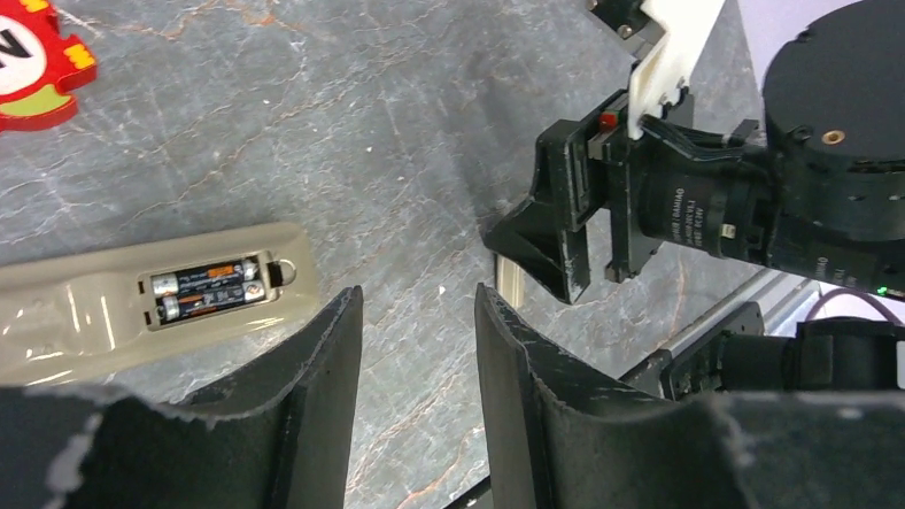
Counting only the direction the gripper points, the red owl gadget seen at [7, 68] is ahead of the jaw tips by 9 cm.
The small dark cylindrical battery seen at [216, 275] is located 11 cm from the end effector's fingertips.
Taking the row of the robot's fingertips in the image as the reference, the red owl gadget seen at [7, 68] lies above it.
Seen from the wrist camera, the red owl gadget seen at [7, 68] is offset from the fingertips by 15 cm to the left.
